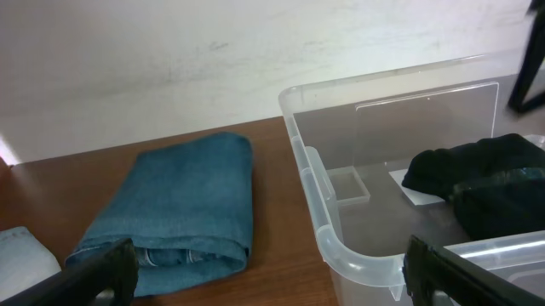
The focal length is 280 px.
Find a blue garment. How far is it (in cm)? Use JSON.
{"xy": [179, 208], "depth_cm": 31.7}
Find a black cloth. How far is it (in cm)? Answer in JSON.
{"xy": [485, 174], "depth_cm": 29.0}
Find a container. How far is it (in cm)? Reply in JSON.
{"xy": [366, 120], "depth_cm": 37.4}
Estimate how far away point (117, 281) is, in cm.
8.3
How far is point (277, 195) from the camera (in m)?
0.392
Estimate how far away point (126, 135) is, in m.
0.627
